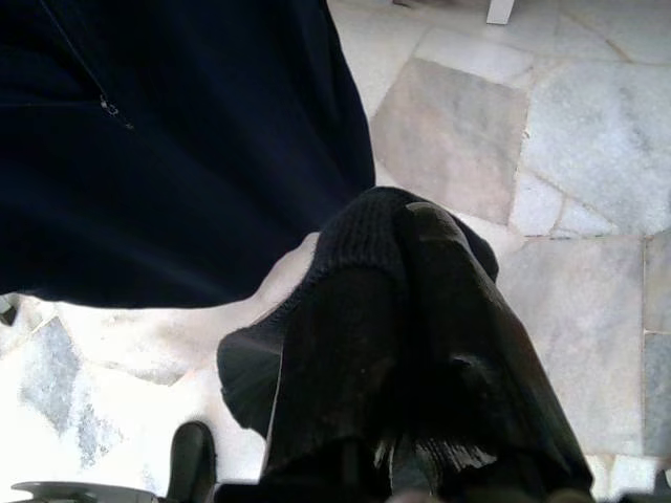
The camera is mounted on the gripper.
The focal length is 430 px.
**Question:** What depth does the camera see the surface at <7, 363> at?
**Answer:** 74.4 centimeters

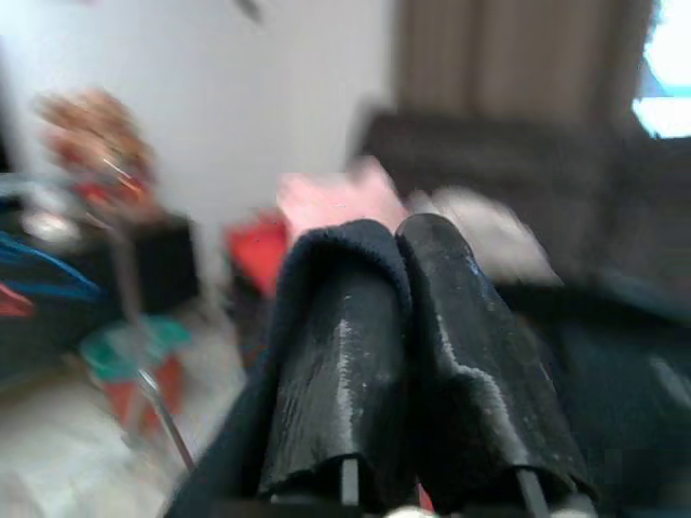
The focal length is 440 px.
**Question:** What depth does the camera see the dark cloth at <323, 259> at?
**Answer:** 6.9 centimeters

